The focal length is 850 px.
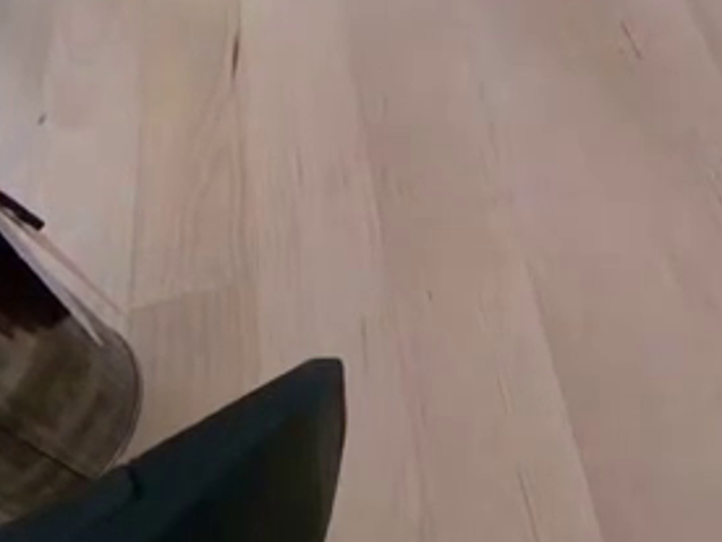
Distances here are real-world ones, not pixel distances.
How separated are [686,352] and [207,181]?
194mm

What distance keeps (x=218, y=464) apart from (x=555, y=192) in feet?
0.773

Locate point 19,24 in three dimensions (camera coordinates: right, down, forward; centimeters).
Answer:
(-16.1, -11.9, 43.9)

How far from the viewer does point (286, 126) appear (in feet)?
1.146

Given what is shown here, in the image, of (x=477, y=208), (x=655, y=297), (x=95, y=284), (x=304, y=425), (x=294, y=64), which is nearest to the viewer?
(x=304, y=425)

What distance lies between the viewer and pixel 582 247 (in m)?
0.278

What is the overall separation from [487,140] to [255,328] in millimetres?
109

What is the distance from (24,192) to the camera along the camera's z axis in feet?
1.216

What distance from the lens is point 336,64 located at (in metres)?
0.362

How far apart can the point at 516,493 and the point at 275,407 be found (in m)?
0.167

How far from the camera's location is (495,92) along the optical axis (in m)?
0.328

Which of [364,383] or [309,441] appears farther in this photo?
[364,383]

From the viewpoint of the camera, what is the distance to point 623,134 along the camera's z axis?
29.9 centimetres

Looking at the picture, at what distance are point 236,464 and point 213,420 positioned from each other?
0.040 feet

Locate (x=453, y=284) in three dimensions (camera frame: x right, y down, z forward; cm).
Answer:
(3.2, 0.4, 28.5)

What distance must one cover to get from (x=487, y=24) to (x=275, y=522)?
0.301 m

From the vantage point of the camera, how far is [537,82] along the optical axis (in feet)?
1.067

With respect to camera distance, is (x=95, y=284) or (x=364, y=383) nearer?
(x=364, y=383)

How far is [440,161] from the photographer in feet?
1.040

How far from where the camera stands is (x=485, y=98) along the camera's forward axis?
1.077 ft

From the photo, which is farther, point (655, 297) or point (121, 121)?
point (121, 121)

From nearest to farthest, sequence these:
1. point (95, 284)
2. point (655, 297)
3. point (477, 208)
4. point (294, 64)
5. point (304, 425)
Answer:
point (304, 425)
point (655, 297)
point (477, 208)
point (95, 284)
point (294, 64)

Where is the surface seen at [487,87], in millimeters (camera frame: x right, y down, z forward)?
(51, -73, 331)
